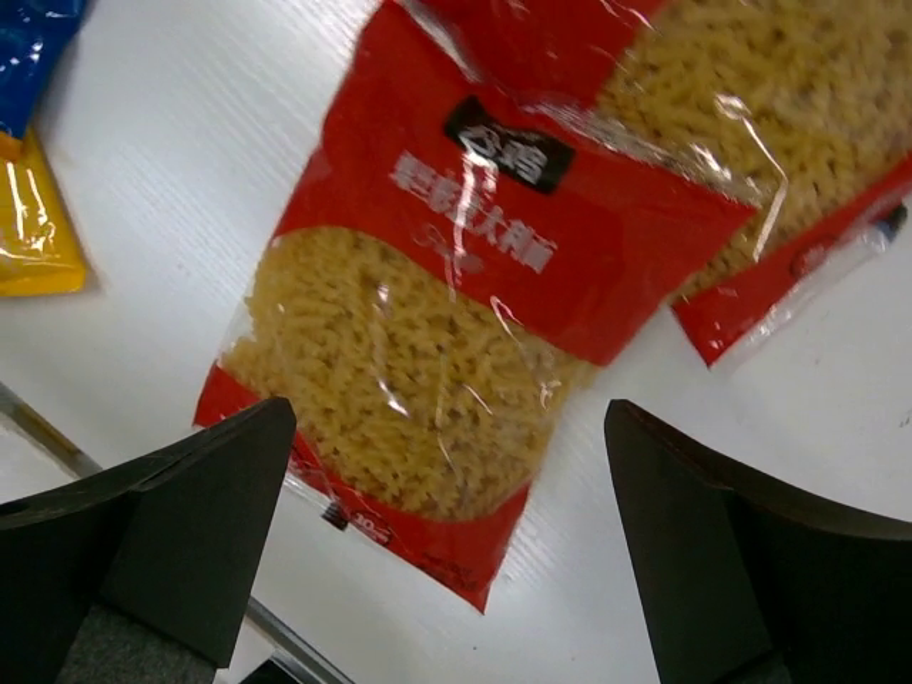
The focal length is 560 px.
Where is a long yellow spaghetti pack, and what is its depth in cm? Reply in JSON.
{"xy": [43, 262], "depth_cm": 26.8}
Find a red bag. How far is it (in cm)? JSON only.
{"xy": [466, 255], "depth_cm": 21.6}
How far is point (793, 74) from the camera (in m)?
0.205
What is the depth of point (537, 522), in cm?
30.5
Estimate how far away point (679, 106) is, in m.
0.213
